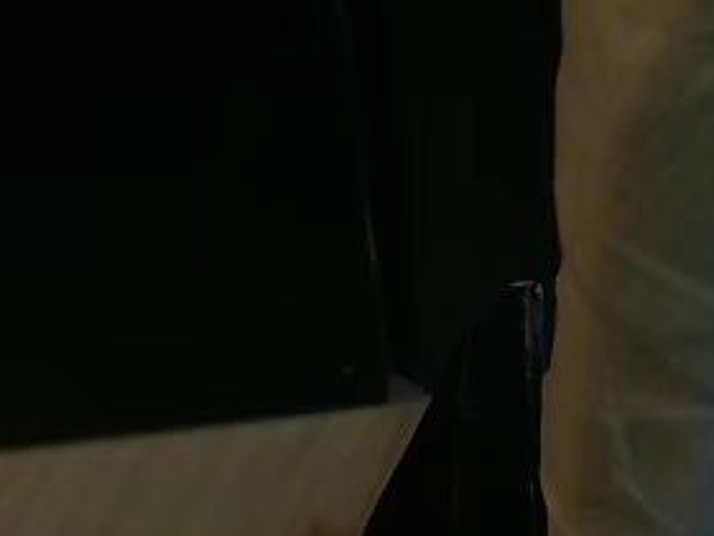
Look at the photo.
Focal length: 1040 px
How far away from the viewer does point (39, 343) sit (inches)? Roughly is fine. Looking through the camera, point (39, 343) is about 34 inches away.
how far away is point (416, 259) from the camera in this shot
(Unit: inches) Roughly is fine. Measured from the camera, point (416, 259) is 32 inches away.
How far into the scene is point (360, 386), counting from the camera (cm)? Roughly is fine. Seen from the camera, point (360, 386) lies at a depth of 92 centimeters.
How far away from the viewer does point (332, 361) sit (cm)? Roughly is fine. Point (332, 361) sits 89 centimeters from the camera.
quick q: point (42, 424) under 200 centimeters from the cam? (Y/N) Y
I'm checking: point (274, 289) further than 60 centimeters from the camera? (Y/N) Y
